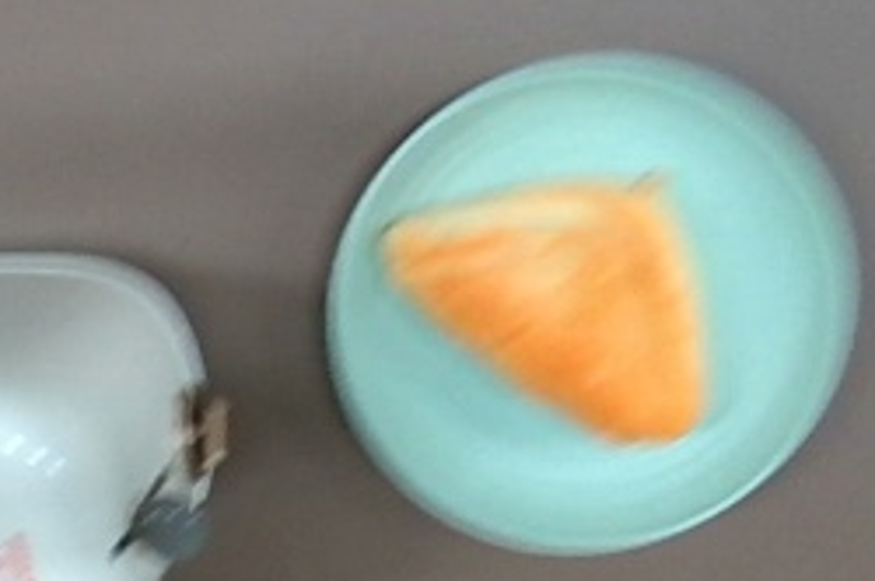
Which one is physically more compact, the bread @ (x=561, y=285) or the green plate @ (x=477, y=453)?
bread

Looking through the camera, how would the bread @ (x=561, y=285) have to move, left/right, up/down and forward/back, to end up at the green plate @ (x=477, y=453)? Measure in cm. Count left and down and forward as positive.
(2.4, 6.2, 7.1)

